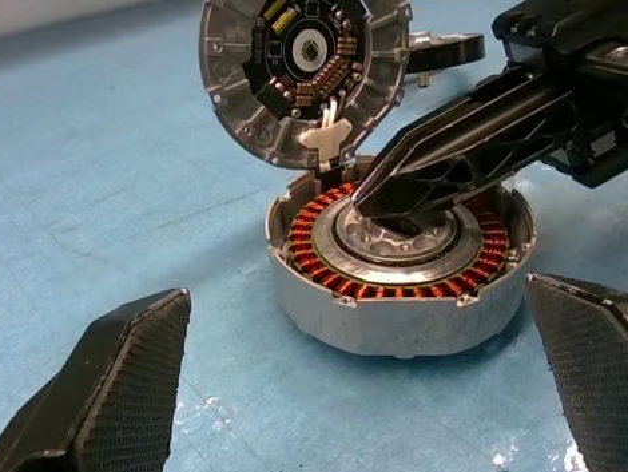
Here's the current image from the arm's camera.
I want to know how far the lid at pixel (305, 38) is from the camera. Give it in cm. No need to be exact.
about 20 cm
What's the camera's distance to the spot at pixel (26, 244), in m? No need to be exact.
about 0.25 m
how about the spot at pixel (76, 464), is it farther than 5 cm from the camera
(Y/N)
Y
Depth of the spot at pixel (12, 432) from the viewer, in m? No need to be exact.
about 0.06 m
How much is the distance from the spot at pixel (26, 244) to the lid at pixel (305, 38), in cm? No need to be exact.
about 16 cm
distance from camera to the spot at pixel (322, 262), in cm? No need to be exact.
about 18 cm
